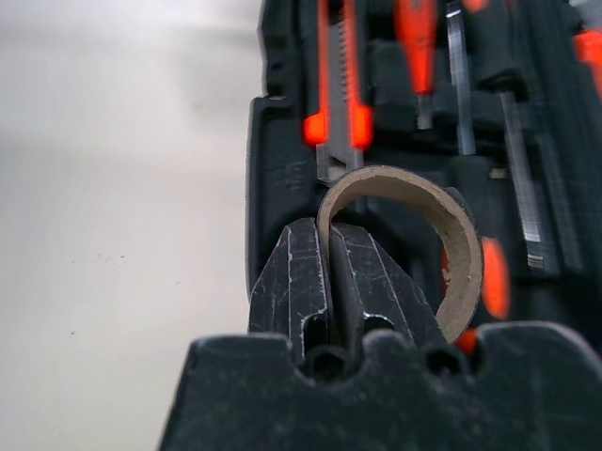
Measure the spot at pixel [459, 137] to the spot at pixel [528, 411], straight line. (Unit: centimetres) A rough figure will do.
13 cm
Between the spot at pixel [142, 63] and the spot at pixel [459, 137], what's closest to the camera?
the spot at pixel [459, 137]
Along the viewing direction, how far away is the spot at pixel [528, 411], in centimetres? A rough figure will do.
5 cm
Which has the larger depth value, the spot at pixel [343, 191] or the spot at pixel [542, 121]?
the spot at pixel [542, 121]
